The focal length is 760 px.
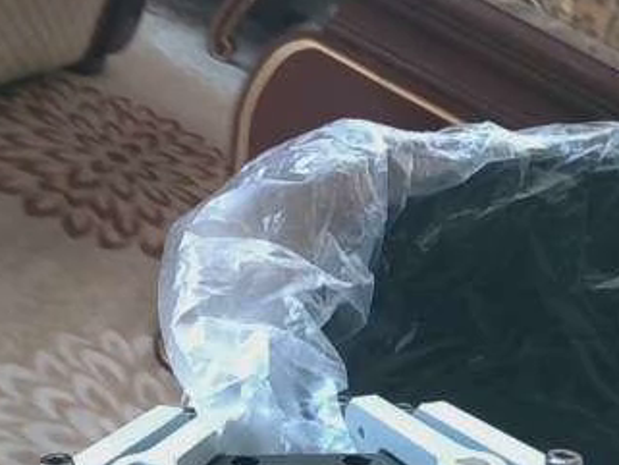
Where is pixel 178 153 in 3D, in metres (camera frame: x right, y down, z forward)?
(-0.243, -0.146, 1.386)

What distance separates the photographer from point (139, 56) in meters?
1.765

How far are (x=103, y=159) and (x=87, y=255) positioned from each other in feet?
0.976

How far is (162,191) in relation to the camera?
123.1cm

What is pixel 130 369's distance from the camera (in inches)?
32.73

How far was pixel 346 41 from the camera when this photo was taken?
0.704m

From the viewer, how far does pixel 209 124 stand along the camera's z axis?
159.2cm

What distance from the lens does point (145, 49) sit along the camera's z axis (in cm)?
182.5

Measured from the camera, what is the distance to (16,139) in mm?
1140

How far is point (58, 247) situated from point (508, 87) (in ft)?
1.920

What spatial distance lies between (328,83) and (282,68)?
4.7 centimetres

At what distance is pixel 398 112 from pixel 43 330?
0.444m

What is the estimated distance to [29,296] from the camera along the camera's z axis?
0.851 metres

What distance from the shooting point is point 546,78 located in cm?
66.6

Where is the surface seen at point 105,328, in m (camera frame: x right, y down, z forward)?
(-0.238, 0.112, 0.868)

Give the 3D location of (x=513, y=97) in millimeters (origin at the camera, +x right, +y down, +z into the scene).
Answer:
(180, -120, 689)
